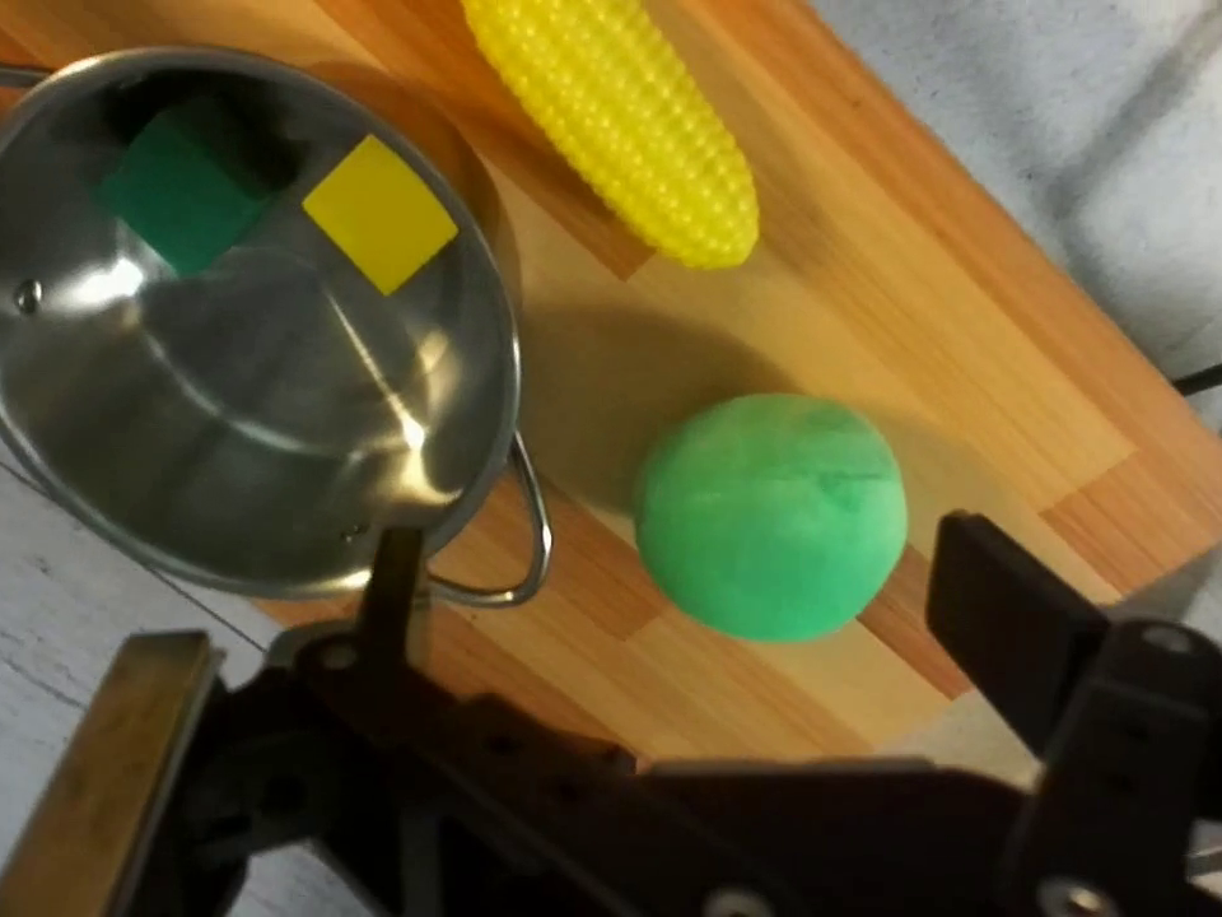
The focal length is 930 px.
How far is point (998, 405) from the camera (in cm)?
24.7
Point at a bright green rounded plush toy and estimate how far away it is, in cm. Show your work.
Position in the image: (772, 492)
Edges: (637, 518), (905, 518)
Apparent size = 905 - 637 = 268 px
Physical size ≈ 6.1 cm
Depth = focal length × physical size / apparent size = 930 × 6.1 / 268 = 21.2 cm
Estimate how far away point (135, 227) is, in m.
0.228
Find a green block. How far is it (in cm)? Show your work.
Position in the image: (189, 192)
Edges: (142, 239), (245, 124)
Apparent size = √((245 - 142)² + (239 - 124)²) = 154 px
Physical size ≈ 3.8 cm
Depth = focal length × physical size / apparent size = 930 × 3.8 / 154 = 22.9 cm
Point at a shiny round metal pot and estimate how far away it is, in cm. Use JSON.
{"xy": [257, 412], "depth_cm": 27.5}
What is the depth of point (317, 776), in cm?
11.4
